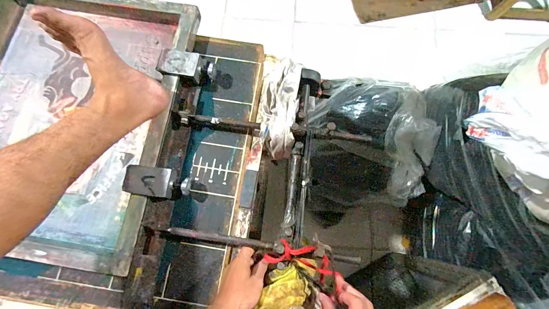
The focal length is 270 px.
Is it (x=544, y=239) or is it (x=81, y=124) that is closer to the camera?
(x=81, y=124)

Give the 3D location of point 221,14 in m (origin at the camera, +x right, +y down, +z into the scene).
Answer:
(-0.311, -0.825, 1.587)

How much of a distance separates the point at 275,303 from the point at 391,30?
162.4 cm

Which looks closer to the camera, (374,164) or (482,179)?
(482,179)

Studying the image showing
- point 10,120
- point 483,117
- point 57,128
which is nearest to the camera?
point 57,128

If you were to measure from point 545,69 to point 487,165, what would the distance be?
0.879 feet

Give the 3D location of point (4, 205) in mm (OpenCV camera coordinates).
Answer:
(-309, 59, 308)

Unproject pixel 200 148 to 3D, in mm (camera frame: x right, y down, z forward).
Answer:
(-156, -12, 562)

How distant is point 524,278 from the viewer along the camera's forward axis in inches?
28.57

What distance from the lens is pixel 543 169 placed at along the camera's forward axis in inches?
15.94

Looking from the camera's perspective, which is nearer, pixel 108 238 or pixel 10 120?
pixel 108 238

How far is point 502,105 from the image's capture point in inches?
17.29

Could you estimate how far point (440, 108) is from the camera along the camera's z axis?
0.862m

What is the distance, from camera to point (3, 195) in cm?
30.9

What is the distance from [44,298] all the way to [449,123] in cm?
107.3

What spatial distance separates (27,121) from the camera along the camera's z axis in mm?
570

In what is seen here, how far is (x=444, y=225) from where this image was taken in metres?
0.946

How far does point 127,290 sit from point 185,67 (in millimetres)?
437

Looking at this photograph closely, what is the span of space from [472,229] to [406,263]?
1.409 ft

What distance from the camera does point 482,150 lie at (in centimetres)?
69.7

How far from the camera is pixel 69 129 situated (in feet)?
1.296

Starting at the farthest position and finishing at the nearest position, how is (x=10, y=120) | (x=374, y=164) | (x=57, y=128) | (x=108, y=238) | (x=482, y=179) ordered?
(x=374, y=164)
(x=482, y=179)
(x=10, y=120)
(x=108, y=238)
(x=57, y=128)

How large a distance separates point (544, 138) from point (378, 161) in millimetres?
563
